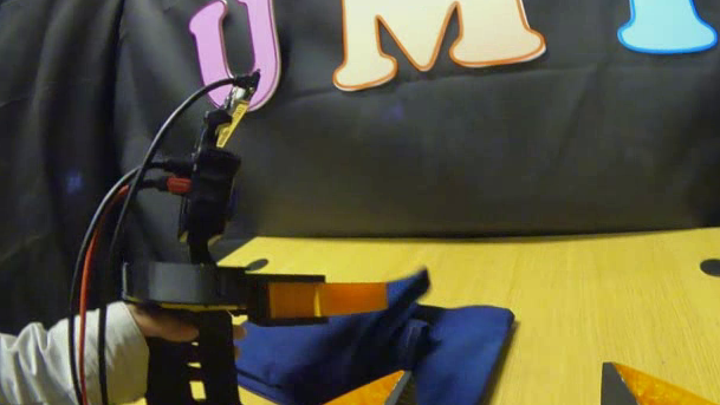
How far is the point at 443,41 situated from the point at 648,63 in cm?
32.6

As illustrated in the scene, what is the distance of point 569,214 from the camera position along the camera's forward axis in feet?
1.829

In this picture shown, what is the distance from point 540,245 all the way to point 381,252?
0.301 m

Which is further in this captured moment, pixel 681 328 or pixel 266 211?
pixel 266 211

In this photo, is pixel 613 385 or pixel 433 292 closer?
pixel 613 385

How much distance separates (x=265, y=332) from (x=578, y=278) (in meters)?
0.448

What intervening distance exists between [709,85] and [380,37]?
553 millimetres

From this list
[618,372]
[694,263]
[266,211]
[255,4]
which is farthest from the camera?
[266,211]

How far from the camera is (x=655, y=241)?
0.466 meters

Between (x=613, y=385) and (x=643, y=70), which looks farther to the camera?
(x=643, y=70)

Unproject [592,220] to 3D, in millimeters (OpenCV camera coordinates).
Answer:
(387, 34, 543)

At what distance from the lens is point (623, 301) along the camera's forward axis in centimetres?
37.2

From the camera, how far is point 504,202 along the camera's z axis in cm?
60.2

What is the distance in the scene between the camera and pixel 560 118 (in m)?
0.501

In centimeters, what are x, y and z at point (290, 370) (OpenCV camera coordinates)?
(-9.8, 21.4, 39.9)

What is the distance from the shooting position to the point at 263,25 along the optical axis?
0.671 metres

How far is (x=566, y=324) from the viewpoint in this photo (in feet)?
1.237

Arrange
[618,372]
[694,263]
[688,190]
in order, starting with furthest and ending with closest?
1. [688,190]
2. [694,263]
3. [618,372]

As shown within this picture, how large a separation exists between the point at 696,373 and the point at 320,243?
0.739 meters

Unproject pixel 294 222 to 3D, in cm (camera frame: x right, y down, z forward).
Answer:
(-15.1, 4.9, 84.9)

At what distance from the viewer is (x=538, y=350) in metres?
0.354

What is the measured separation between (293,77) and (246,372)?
22.11 inches

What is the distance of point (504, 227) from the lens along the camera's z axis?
0.623m
